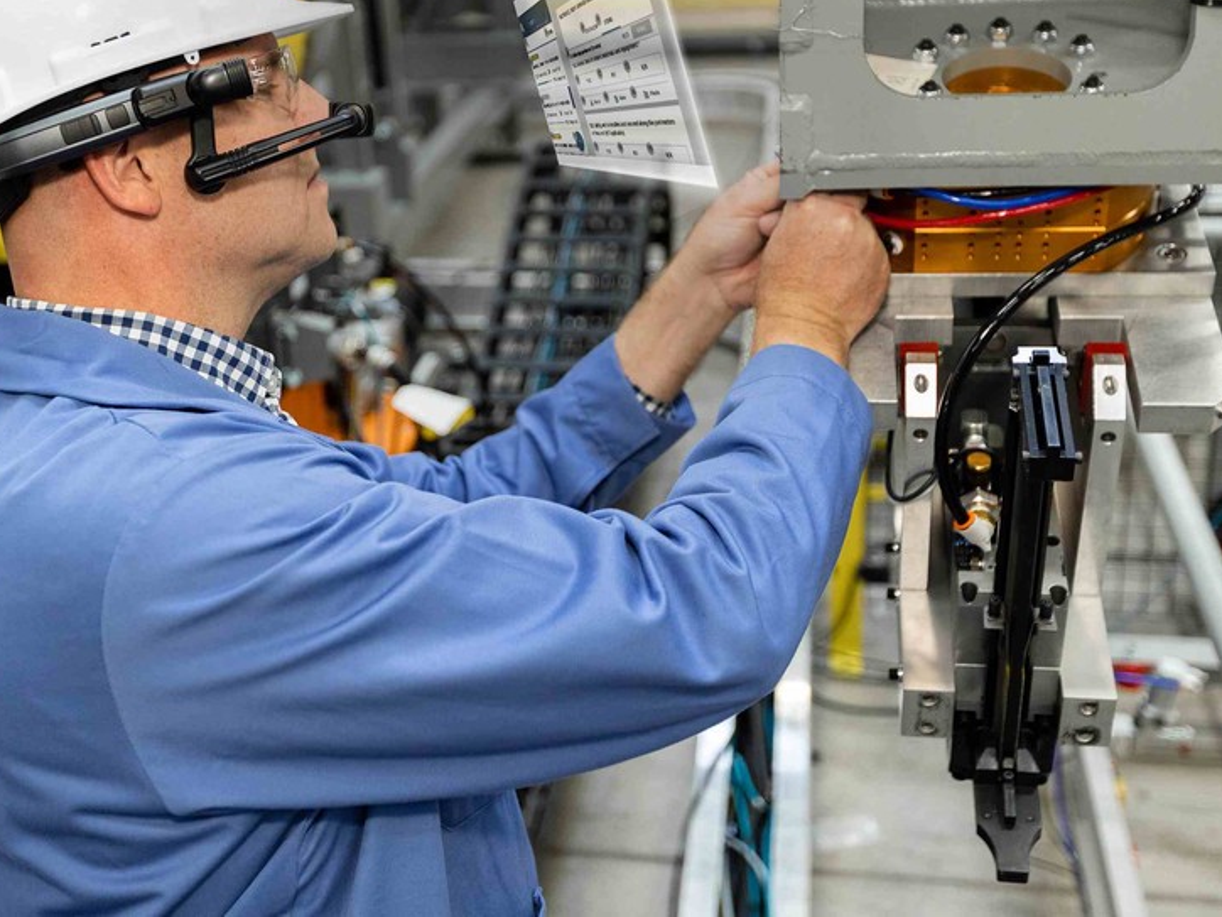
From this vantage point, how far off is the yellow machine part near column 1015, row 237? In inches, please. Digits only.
50.6

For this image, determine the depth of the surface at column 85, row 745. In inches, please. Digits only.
46.5

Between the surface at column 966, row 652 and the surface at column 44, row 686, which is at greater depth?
surface at column 966, row 652

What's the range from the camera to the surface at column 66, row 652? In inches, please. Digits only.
45.9

